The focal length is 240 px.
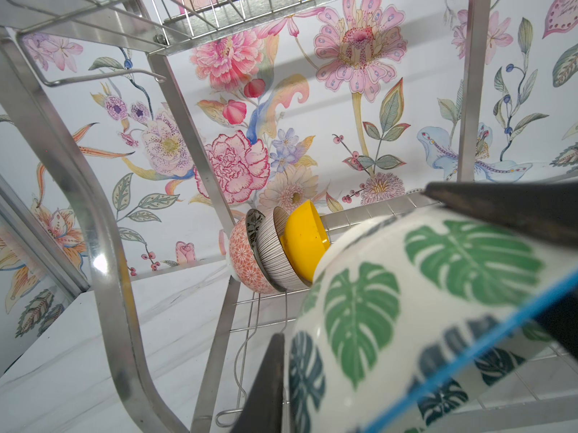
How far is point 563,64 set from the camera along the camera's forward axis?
393 mm

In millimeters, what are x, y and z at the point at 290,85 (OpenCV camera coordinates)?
(3, -209, 409)

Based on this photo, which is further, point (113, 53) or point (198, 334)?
point (113, 53)

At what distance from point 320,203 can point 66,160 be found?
410 mm

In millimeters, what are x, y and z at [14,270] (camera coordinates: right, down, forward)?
(-547, 101, 498)

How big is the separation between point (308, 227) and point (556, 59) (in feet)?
1.664

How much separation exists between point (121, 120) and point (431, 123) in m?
0.565

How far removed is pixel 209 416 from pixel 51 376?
1.060 ft

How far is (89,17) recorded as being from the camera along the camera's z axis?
0.178 metres

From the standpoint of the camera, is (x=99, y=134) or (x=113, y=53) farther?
(x=99, y=134)

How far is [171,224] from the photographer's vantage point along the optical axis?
535 mm

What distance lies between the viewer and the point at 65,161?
0.149 meters

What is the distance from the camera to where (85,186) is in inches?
6.12

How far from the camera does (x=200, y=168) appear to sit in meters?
0.346

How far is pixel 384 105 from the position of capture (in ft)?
1.412

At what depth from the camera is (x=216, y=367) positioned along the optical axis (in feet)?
0.833

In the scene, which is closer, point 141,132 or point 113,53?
point 113,53

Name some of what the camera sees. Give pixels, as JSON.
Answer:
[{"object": "bowl", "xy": [419, 299]}]
